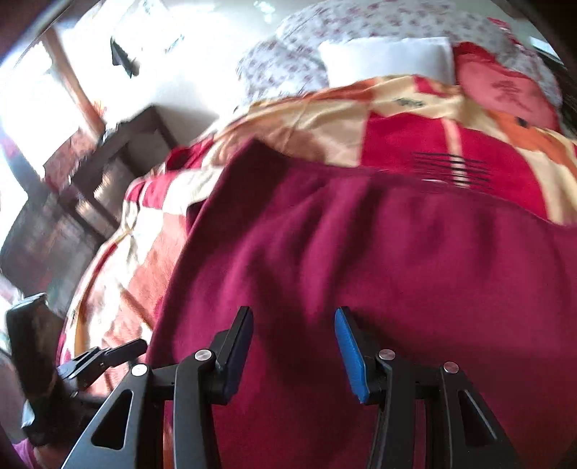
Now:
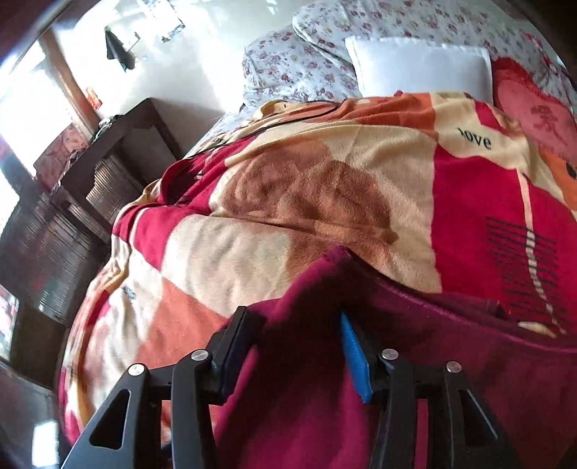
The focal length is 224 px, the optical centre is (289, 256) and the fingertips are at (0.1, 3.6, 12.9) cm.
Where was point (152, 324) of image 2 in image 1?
[151, 248]
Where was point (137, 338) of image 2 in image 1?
[137, 262]
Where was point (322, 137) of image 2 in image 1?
[280, 114]
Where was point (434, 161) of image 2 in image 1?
[365, 120]
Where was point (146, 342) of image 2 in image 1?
[144, 262]
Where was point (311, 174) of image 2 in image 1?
[269, 137]
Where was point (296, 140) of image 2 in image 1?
[261, 118]
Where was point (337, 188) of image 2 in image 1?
[287, 143]
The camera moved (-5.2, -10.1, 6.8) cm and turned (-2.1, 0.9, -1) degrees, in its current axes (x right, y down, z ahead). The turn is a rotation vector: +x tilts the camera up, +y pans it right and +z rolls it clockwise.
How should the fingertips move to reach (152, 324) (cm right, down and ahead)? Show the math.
Match in image 1: (151, 248)
Lens distortion: too large to triangulate
Estimated depth: about 20.8 cm
Right of the camera: about -15.4 cm
Down from the camera: about 7.6 cm
From the fingertips = (right, down, depth) - fingertips = (-15.4, 7.6, 20.8) - (0.1, 3.6, 12.9) = (-15.5, 4.0, 7.9) cm
Is that point where the fingertips would close? no
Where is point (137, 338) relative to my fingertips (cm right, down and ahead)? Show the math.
Match in image 1: (137, 262)
Lens distortion: too large to triangulate
Estimated depth: about 20.4 cm
Right of the camera: about -17.9 cm
Down from the camera: about 9.7 cm
From the fingertips = (right, down, depth) - fingertips = (-17.9, 9.7, 20.4) - (0.1, 3.6, 12.9) = (-18.0, 6.1, 7.5) cm
Is that point where the fingertips would close? no
